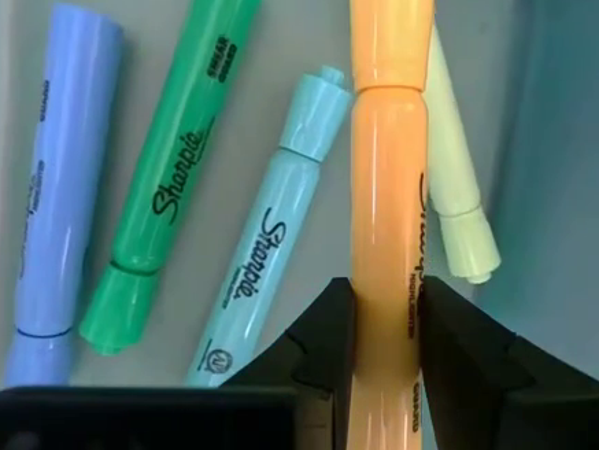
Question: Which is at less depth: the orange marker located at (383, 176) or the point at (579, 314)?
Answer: the orange marker located at (383, 176)

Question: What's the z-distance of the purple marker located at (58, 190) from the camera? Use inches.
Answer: 4.9 in

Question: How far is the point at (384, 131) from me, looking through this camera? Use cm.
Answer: 8.8 cm

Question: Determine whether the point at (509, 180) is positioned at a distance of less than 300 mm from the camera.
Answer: yes

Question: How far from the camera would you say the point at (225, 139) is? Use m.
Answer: 0.148 m

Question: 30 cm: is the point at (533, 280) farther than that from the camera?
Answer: no

